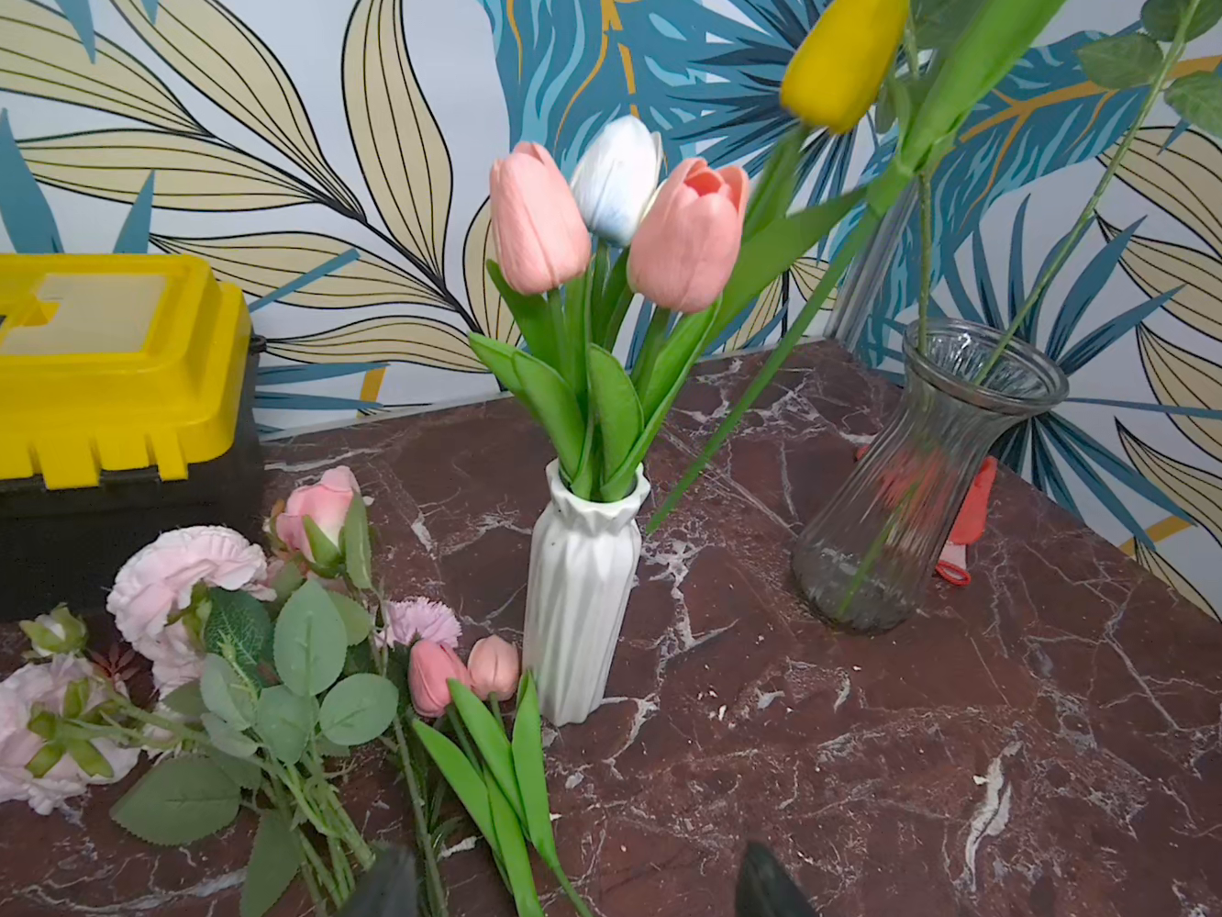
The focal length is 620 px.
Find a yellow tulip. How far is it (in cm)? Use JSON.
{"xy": [844, 49], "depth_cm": 21.2}
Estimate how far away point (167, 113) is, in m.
0.442
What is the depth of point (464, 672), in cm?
39.7
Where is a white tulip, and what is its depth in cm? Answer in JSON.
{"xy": [616, 174], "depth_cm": 23.6}
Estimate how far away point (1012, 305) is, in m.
0.730
